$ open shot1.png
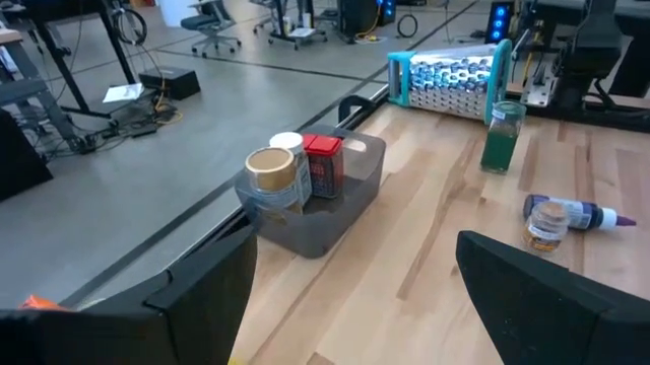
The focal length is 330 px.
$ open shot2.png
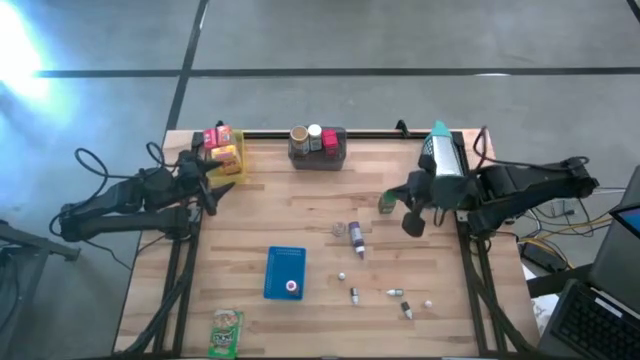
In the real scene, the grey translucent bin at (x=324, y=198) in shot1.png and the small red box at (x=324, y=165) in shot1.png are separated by 4.7 cm, point to point.
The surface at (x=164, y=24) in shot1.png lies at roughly 414.0 cm from the camera.
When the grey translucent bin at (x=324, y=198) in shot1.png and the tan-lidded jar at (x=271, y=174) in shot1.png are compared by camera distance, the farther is the grey translucent bin.
